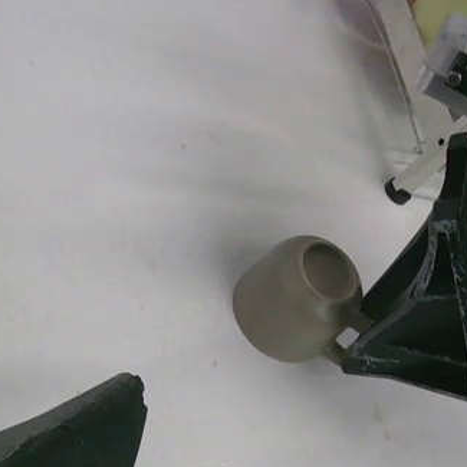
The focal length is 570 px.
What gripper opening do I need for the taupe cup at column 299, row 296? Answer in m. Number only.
0.073
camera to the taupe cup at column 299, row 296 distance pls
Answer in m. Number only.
0.298
